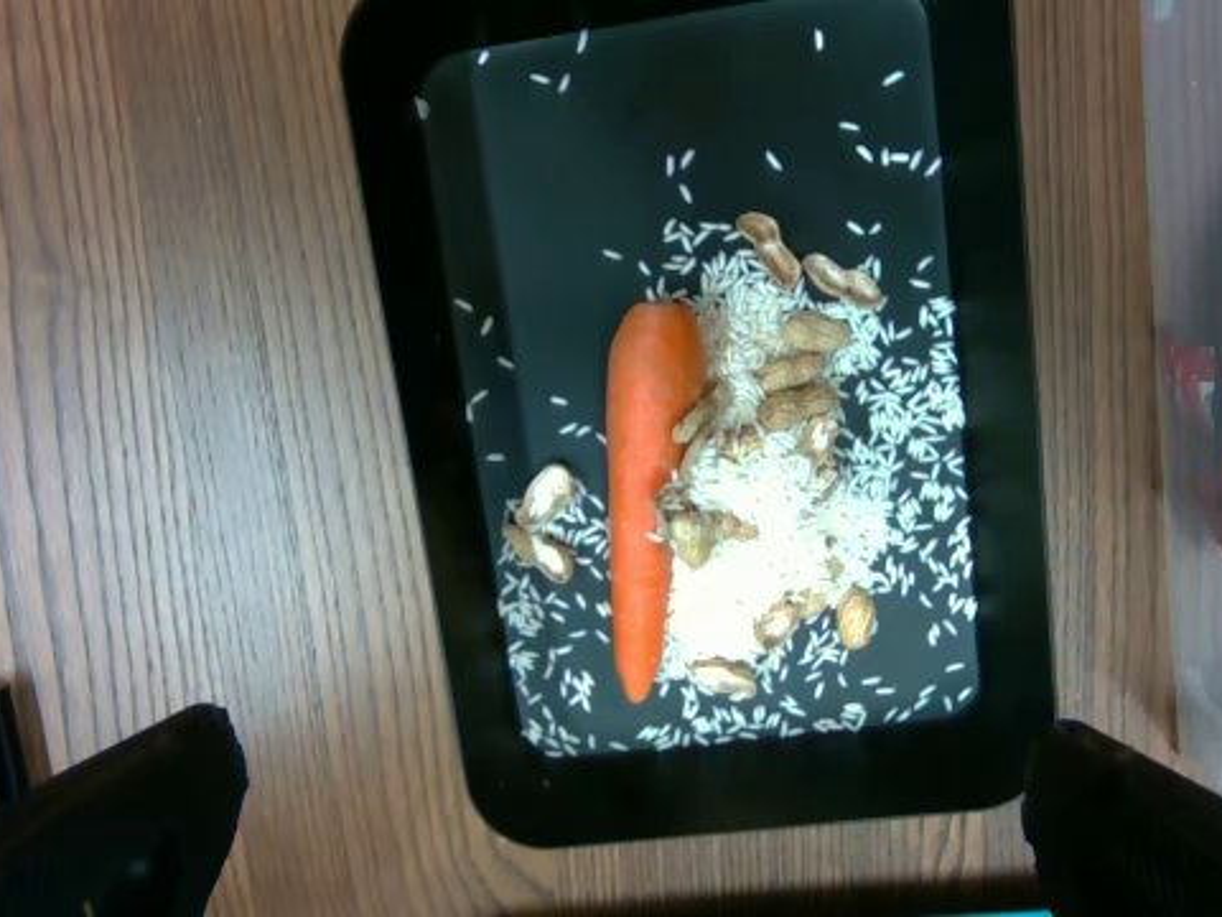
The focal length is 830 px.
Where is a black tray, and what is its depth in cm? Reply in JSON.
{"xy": [943, 765], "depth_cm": 29.5}
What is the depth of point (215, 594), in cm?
30.5
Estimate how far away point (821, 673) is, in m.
0.29
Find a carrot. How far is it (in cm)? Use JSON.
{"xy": [660, 355], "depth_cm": 25.5}
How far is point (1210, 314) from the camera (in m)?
0.26
